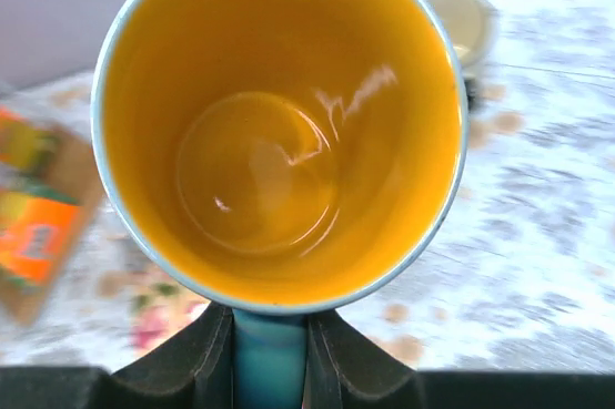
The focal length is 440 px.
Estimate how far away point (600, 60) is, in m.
0.44
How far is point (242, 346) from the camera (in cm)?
11.0
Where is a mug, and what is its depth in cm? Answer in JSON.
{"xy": [279, 110], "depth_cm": 14.7}
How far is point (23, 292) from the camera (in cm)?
64.8
